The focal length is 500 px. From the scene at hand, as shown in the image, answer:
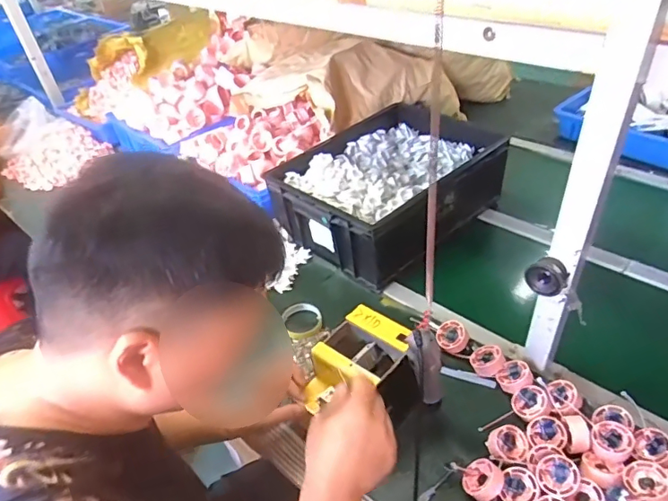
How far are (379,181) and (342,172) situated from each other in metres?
0.087

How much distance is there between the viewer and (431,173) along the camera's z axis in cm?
118.7

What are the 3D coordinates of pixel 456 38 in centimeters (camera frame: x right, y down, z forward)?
(16.0, -27.3, 68.7)

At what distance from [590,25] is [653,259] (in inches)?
38.50

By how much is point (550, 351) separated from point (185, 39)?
166.9cm

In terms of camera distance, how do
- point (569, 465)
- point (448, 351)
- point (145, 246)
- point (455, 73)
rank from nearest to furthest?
1. point (145, 246)
2. point (569, 465)
3. point (448, 351)
4. point (455, 73)

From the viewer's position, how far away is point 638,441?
0.716 meters

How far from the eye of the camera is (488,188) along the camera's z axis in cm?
122.5

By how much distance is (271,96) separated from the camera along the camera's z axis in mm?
1444

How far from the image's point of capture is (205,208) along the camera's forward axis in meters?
0.403

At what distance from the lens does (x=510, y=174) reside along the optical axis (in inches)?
58.03

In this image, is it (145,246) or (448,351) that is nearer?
(145,246)

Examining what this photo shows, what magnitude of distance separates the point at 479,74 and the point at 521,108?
188 millimetres

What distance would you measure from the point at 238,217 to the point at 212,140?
97.8 centimetres

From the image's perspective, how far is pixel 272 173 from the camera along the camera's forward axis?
1.224 m

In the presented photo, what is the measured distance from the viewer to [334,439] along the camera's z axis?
1.652ft

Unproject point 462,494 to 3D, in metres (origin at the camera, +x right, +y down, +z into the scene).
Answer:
(0.185, 0.353, 0.691)

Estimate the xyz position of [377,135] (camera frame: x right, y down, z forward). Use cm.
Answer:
(11.0, -28.9, 132.5)

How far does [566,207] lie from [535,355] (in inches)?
11.30

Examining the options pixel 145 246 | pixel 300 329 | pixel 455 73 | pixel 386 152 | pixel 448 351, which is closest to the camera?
pixel 145 246

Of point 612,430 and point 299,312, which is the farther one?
point 299,312

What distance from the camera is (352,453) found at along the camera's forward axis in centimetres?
48.4

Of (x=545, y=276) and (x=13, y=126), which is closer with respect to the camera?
(x=545, y=276)
